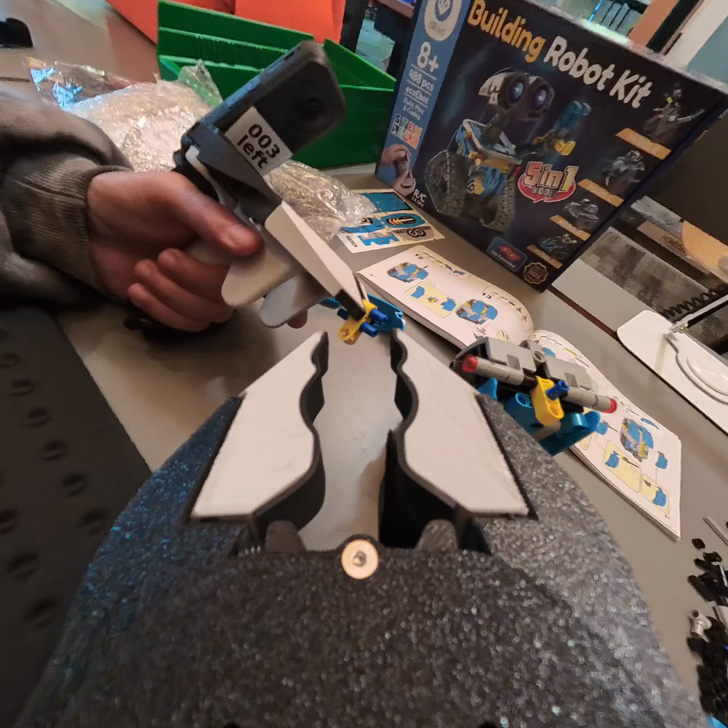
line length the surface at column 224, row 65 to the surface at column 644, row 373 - 71cm.
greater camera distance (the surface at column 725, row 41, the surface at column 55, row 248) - The surface at column 725, row 41.
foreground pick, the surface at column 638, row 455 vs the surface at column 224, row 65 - The surface at column 638, row 455.
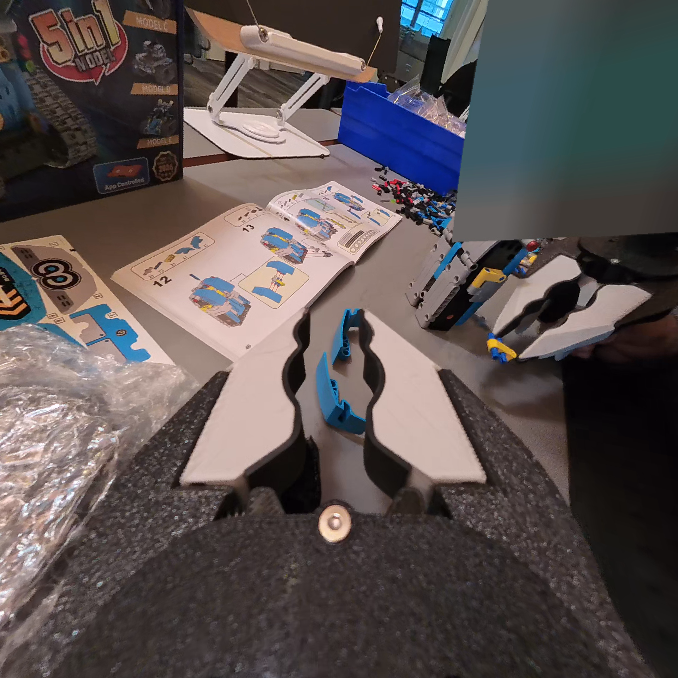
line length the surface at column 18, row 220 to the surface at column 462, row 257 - 35cm.
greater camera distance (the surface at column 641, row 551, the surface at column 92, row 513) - The surface at column 641, row 551.
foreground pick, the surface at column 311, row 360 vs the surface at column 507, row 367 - The surface at column 311, row 360.
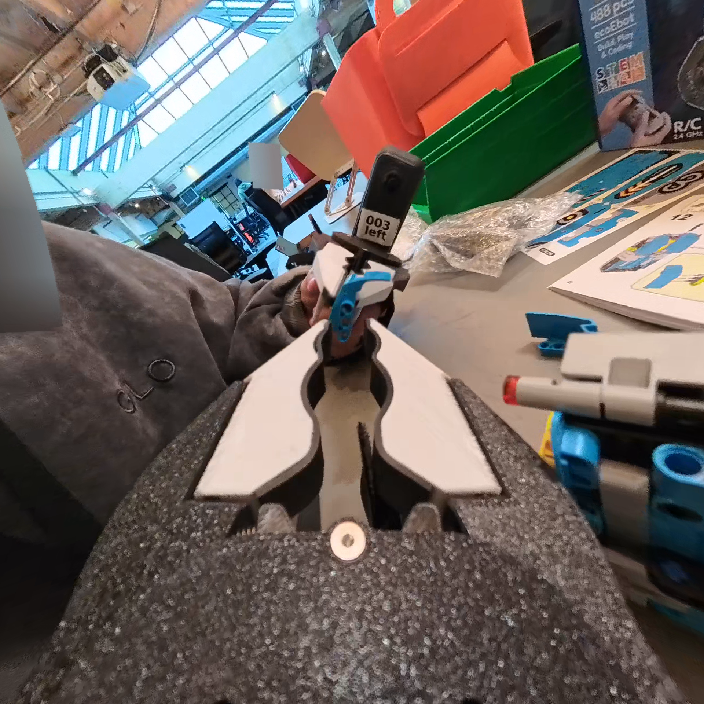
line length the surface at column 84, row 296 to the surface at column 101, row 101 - 470cm.
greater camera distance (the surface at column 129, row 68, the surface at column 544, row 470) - The surface at column 129, row 68.
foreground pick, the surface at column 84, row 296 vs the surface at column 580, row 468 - The surface at column 580, row 468.
